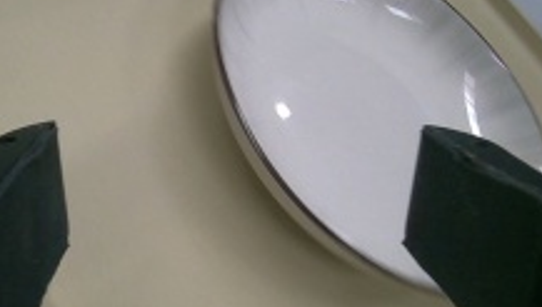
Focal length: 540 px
Q: Depth estimate for the plate at <373, 86>, please. No need to be exact.
A: Maybe 295 mm.
Q: Could you estimate how far the point at <71, 103> is from the camera? No need to be exact.
A: Around 195 mm.
Q: quick q: the tray at <86, 63> under 100 mm from the cam?
A: No.
Q: Distance between the plate at <373, 86> and the tray at <86, 63> please
No need to be exact.
A: That's roughly 153 mm.
Q: If I'm looking through this camera, how far away is the point at <445, 33>? No need to be exact.
A: Roughly 318 mm from the viewpoint.
Q: Which would the camera see as farther away: the point at <290, 243> or the point at <243, 33>?
A: The point at <243, 33> sits farther back.
Q: Which is the more faraway one, the point at <450, 48> or the point at <308, 78>?
A: Probably the point at <450, 48>.
Q: Quick one: depth of the point at <380, 113>? No need to be exact.
A: Its depth is about 287 mm.
